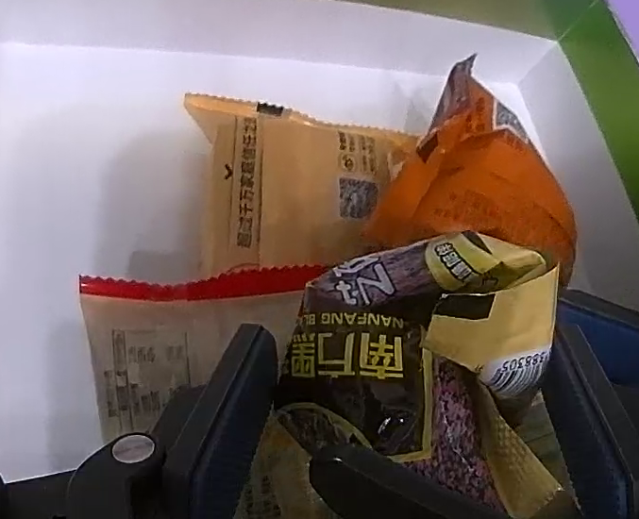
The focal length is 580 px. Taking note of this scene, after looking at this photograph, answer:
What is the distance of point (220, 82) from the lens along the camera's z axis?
21.1cm

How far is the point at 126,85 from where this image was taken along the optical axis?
198mm

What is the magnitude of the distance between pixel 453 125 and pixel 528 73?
0.387ft

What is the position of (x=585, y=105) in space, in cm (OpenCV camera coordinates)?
(11.5, -6.6, 22.6)

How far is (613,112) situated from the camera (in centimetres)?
21.1

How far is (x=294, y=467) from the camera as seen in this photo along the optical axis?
0.450ft

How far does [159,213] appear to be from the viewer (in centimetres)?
18.6

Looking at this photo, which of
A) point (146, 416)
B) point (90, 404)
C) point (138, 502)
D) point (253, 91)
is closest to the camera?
point (138, 502)

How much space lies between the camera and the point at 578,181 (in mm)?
235

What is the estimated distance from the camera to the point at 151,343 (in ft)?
0.46

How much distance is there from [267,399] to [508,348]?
0.157ft

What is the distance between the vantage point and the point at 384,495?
0.280 feet

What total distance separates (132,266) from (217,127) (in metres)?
0.05

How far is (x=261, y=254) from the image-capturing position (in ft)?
0.52

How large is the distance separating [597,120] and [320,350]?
0.579 ft

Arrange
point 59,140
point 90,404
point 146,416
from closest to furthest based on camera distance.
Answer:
1. point 146,416
2. point 90,404
3. point 59,140

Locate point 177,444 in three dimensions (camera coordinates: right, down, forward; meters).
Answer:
(-0.023, 0.029, 0.087)

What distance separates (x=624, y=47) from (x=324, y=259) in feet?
0.50

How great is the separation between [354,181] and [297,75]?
6.9cm

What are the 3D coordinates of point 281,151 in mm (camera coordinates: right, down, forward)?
(-12, -33, 176)

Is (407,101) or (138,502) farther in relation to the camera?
(407,101)

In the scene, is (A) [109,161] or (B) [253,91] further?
(B) [253,91]

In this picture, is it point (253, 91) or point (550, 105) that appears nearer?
point (253, 91)
